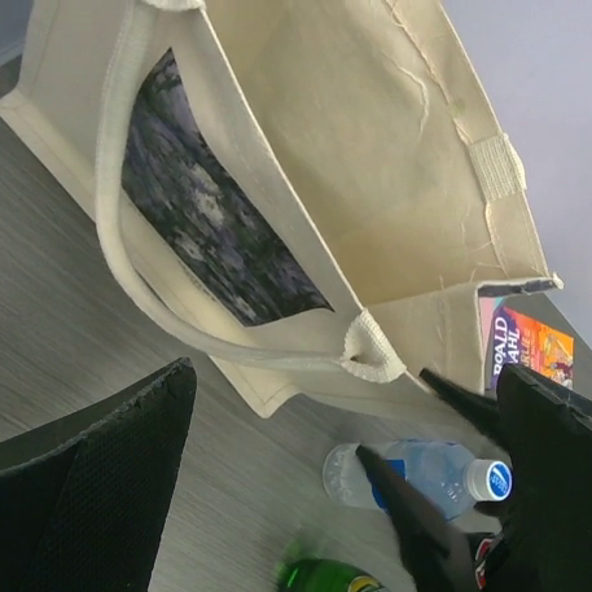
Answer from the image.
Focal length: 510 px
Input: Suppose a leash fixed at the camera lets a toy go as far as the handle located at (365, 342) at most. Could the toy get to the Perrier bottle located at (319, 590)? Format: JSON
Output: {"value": "no"}
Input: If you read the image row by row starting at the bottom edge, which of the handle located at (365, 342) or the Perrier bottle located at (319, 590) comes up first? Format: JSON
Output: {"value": "the Perrier bottle"}
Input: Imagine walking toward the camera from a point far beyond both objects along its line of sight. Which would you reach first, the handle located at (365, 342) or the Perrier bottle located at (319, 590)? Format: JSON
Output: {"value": "the Perrier bottle"}
